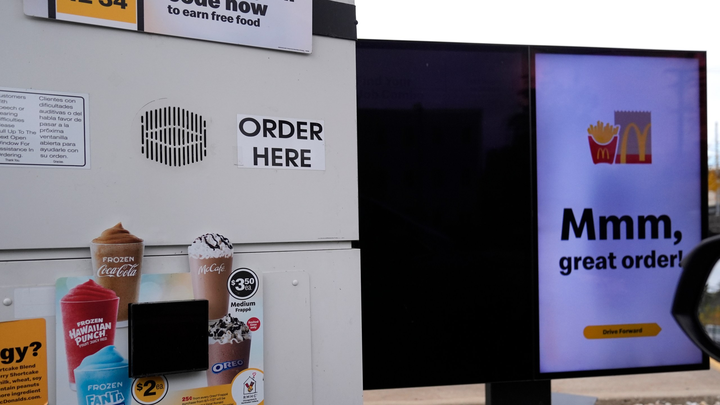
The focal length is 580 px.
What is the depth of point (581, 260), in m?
2.24
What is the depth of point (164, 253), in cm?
126.7
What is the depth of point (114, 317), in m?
1.21
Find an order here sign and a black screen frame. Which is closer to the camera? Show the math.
Order here sign: pixel (280, 143), depth ≈ 135.5 cm
Black screen frame: pixel (532, 178), depth ≈ 221.0 cm
Compare the depths: 135.5 < 221.0
Answer: order here sign
